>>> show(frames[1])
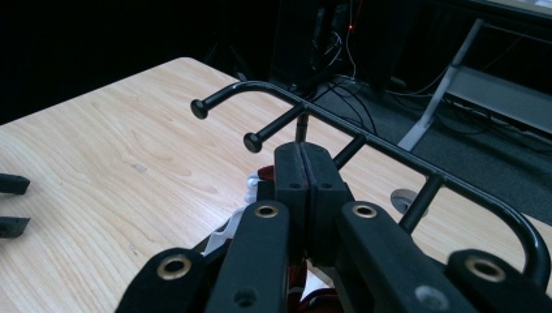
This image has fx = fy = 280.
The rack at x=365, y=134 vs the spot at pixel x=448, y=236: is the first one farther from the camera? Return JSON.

{"value": false}

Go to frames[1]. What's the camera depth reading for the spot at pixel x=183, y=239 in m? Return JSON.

{"value_m": 0.316}

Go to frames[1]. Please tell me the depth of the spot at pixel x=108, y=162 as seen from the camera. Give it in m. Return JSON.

{"value_m": 0.393}

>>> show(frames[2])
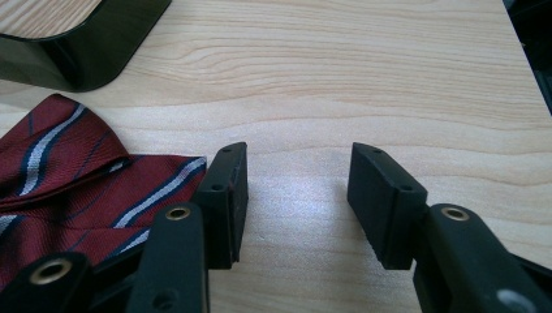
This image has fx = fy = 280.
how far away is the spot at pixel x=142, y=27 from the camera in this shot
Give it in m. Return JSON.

{"value_m": 0.150}

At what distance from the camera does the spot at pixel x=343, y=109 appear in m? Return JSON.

{"value_m": 0.133}

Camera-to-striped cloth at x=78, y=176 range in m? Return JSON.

{"value_m": 0.101}

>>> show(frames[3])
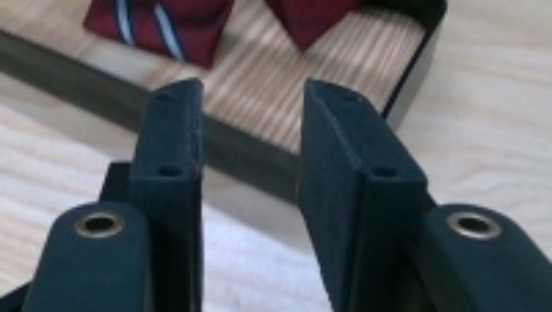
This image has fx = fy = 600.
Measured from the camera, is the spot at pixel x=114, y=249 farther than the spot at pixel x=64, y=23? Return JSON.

{"value": false}

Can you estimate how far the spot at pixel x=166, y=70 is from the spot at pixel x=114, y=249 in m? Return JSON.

{"value_m": 0.174}

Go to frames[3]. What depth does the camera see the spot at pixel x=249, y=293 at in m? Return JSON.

{"value_m": 0.188}

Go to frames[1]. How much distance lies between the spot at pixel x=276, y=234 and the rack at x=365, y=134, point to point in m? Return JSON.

{"value_m": 0.117}

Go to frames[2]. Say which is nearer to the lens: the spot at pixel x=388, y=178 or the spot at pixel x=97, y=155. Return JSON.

{"value": "spot at pixel x=388, y=178"}

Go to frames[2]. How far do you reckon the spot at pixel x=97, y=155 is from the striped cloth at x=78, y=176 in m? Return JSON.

{"value_m": 0.010}

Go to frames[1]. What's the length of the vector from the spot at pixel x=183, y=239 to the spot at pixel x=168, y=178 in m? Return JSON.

{"value_m": 0.099}

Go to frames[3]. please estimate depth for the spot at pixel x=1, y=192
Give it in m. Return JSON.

{"value_m": 0.211}

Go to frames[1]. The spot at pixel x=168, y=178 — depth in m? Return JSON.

{"value_m": 0.380}

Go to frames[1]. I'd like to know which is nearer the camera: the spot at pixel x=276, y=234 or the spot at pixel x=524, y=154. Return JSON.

{"value": "spot at pixel x=276, y=234"}

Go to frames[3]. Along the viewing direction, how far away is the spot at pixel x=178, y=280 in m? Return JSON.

{"value_m": 0.078}

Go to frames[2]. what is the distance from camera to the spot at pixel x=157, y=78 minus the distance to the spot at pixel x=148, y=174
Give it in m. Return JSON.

{"value_m": 0.034}

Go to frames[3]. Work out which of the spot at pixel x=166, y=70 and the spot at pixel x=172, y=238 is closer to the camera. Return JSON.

{"value": "spot at pixel x=172, y=238"}

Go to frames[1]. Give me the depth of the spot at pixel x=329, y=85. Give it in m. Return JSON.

{"value_m": 1.845}

